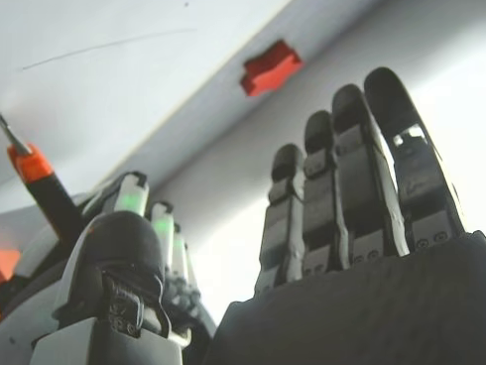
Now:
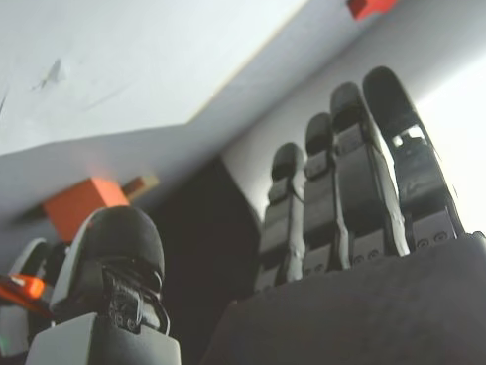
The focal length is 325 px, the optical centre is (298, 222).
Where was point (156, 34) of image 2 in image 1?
[46, 130]
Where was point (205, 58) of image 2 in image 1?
[103, 139]
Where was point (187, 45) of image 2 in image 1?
[81, 133]
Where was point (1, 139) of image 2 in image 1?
out of view
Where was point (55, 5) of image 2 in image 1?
out of view
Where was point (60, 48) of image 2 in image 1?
out of view
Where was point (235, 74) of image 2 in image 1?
[138, 146]
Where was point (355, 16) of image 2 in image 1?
[248, 94]
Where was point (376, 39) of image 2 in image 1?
[275, 106]
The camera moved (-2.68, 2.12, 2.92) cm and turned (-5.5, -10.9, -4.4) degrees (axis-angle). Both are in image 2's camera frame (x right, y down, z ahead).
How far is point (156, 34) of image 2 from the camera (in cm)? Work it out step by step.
In image 1: (46, 130)
Lens distortion: small
With the camera's turn undone = (46, 130) rotated by (5.5, 10.9, 4.4) degrees = (135, 93)
Shift in y = 93 − 34 = 59 px
Pixels from centre = 93 − 222 = -129 px
Depth = (focal length × move down − pixels from centre × move ahead) / shift = (325 × 2.12 − (-129) × 2.92) / 59 = (689 − (-376.68)) / 59 = 1065.68 / 59 = 18.1 cm
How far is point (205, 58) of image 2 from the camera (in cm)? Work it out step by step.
In image 1: (103, 139)
Lens distortion: small
With the camera's turn undone = (103, 139) rotated by (5.5, 10.9, 4.4) degrees = (182, 102)
Shift in y = 102 − 58 = 44 px
Pixels from centre = 102 − 222 = -120 px
Depth = (focal length × move down − pixels from centre × move ahead) / shift = (325 × 2.12 − (-120) × 2.92) / 44 = (689 − (-350.4)) / 44 = 1039.4 / 44 = 23.6 cm
